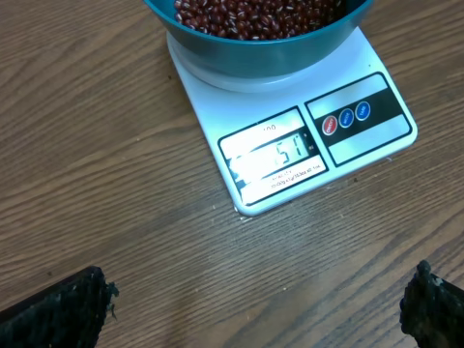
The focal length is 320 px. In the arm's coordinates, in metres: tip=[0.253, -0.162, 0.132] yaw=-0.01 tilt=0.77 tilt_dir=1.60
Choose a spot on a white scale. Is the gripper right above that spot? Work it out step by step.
White scale: pixel (303, 126)
Where the gripper would land: (266, 279)
Gap right in the image ≈ 0.027 m
Gap up in the image ≈ 0.111 m
Image right, in the arm's axes = (cos(yaw), sin(yaw)) = (cos(-0.01), sin(-0.01)) = (1.000, -0.010)
Image up, in the arm's axes = (-sin(yaw), cos(yaw)) = (0.010, 1.000)
Move = gap right × image right + gap up × image up = 0.027 × (1.000, -0.010) + 0.111 × (0.010, 1.000) = (0.028, 0.111) m
Target = tip + move = (0.253, -0.162) + (0.028, 0.111) = (0.281, -0.051) m
Length of the move = √(0.028² + 0.111²) = 0.114 m
Lined up (within 0.02 m)? 0.114 ≥ 0.02, so no
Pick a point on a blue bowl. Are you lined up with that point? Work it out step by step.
Blue bowl: pixel (276, 57)
Where the gripper would land: (266, 279)
Gap right in the image ≈ 0.006 m
Gap up in the image ≈ 0.122 m
Image right, in the arm's axes = (cos(yaw), sin(yaw)) = (cos(-0.01), sin(-0.01)) = (1.000, -0.010)
Image up, in the arm's axes = (-sin(yaw), cos(yaw)) = (0.010, 1.000)
Move = gap right × image right + gap up × image up = 0.006 × (1.000, -0.010) + 0.122 × (0.010, 1.000) = (0.007, 0.122) m
Target = tip + move = (0.253, -0.162) + (0.007, 0.122) = (0.260, -0.040) m
Length of the move = √(0.007² + 0.122²) = 0.122 m
Lined up (within 0.02 m)? 0.122 ≥ 0.02, so no
